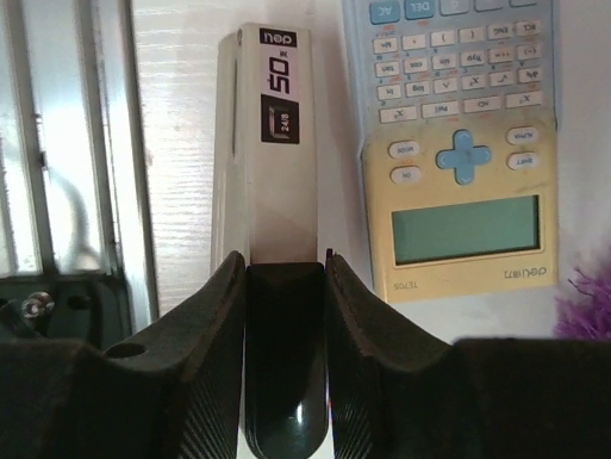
camera depth of pixel <344, 441> ... 94 millimetres.
distance between pixel <92, 126> and pixel <263, 185> ... 97 millimetres.
pixel <303, 11> depth ... 185 millimetres.
